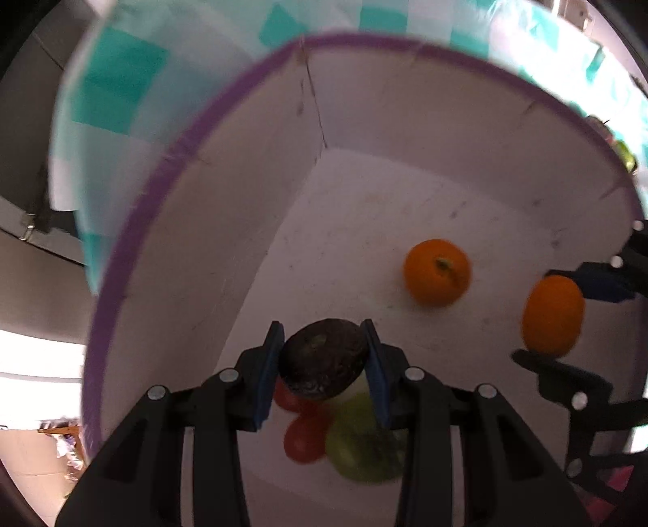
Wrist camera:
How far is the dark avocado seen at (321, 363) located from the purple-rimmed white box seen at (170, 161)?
0.111 m
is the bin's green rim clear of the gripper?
The rim of the bin is purple, not green.
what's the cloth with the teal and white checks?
a checked tablecloth
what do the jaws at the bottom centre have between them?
a dark avocado
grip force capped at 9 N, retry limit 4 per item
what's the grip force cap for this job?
9 N
